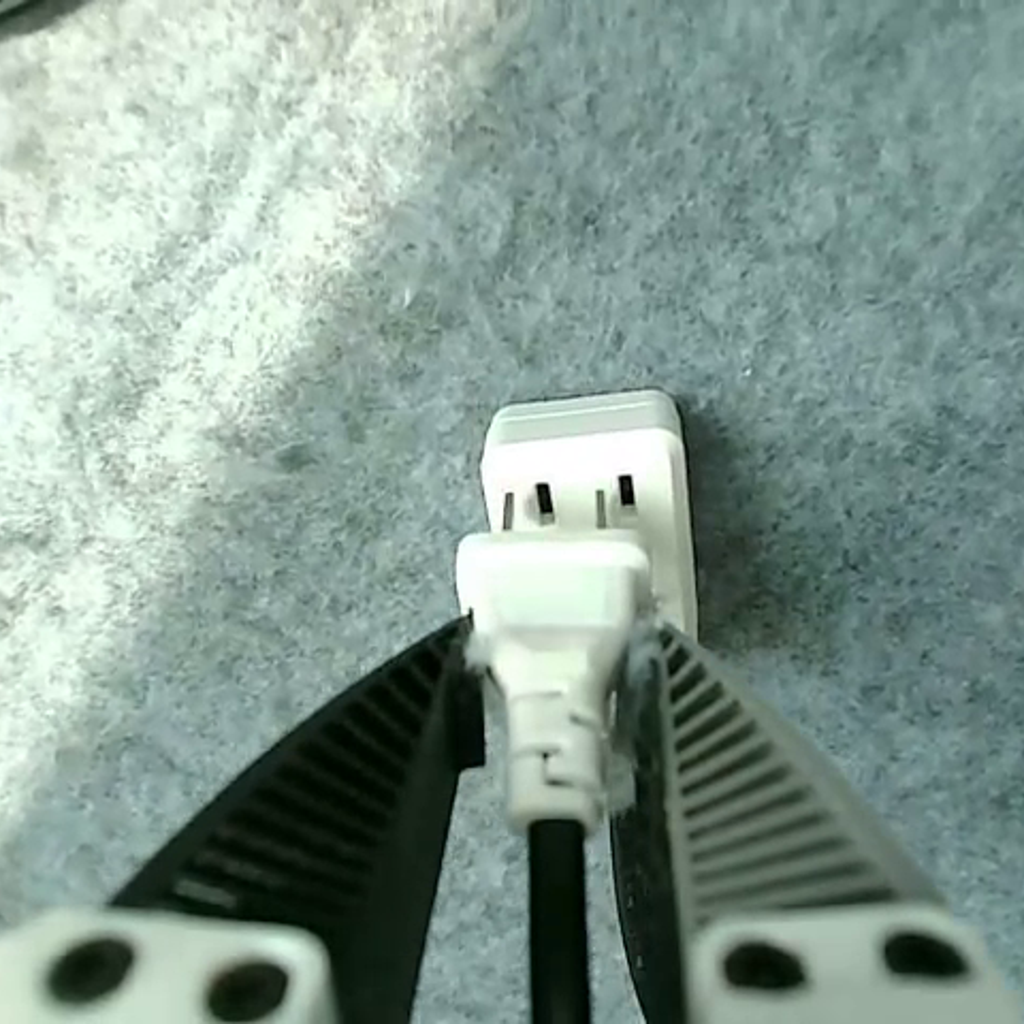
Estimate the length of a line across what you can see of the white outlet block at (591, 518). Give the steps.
Physical span: about 3.0 cm
Opposite edges: (489, 528), (689, 510)
Apparent span = sqrt((689 - 489)^2 + (528 - 510)^2) = 201 px
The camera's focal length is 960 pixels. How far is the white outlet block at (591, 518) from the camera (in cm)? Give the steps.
Distance from the camera = focal length * physical span / apparent span = 960 * 3.0 / 201 = 14.3 cm
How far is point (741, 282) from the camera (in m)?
0.146
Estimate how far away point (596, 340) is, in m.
0.150
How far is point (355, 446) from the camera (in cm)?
15.8
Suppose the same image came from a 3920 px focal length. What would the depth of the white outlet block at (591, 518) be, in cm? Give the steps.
Distance from the camera = focal length * physical span / apparent span = 3920 * 3.0 / 201 = 58.5 cm
